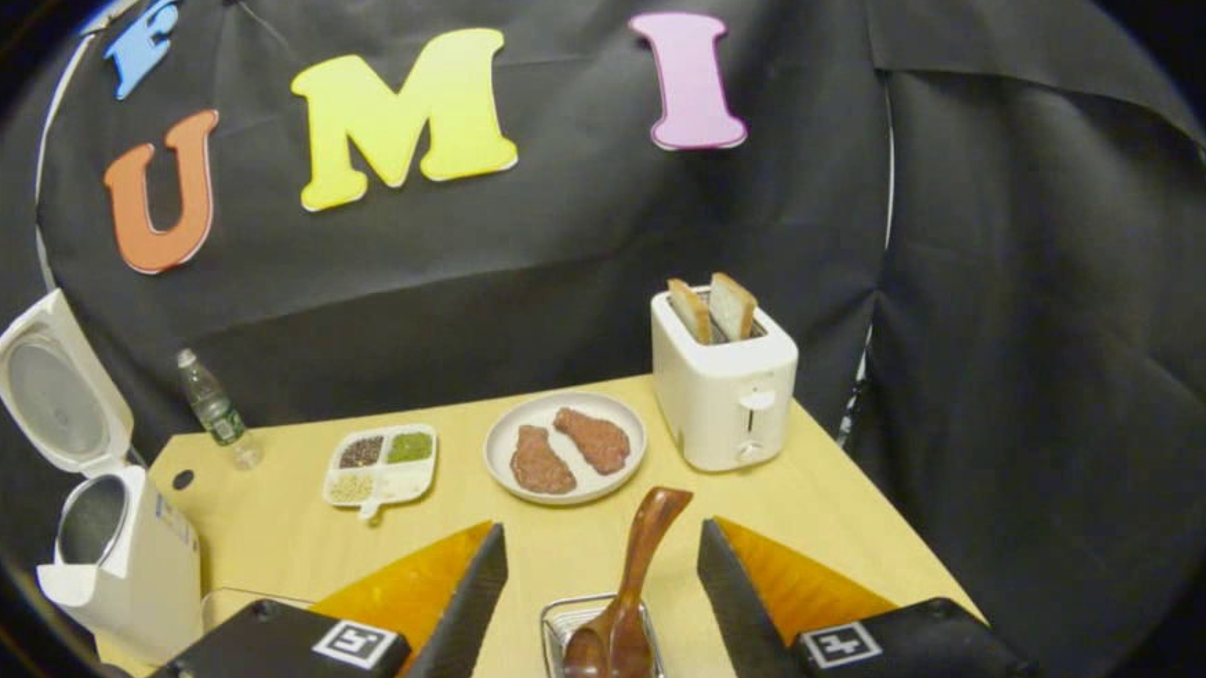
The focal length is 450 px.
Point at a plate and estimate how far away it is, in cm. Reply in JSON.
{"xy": [533, 412], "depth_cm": 60.6}
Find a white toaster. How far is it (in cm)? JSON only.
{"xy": [723, 384], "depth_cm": 43.1}
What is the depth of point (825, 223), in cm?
76.5
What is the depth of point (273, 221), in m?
0.56
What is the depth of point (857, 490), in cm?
43.7
